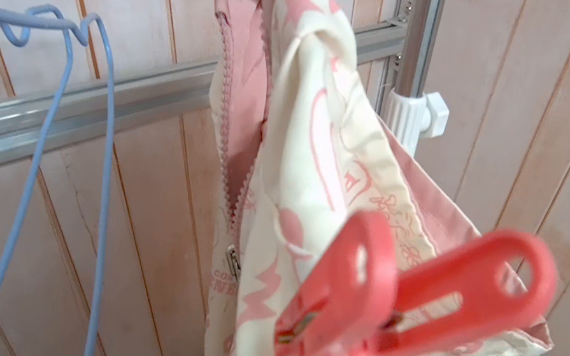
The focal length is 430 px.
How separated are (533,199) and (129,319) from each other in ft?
1.786

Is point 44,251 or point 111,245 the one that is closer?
point 44,251

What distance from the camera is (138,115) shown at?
1.331 ft

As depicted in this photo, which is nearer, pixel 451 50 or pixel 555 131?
pixel 555 131

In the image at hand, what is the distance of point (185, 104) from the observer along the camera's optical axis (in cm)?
43.2

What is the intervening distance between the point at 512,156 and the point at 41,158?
0.553 m

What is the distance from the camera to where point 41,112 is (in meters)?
0.336

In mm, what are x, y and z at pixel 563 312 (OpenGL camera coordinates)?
(409, -184, -579)

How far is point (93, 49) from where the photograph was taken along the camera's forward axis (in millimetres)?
372

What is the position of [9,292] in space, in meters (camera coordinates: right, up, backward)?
(-0.242, -0.097, -0.385)

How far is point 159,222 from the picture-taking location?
0.475m

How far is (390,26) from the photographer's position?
596mm

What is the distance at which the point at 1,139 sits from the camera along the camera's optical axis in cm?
32.5

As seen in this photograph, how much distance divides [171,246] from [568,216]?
51.3cm

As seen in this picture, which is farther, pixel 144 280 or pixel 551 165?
pixel 551 165

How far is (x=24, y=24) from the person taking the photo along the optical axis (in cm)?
30.7

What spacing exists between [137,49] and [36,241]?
0.587 ft
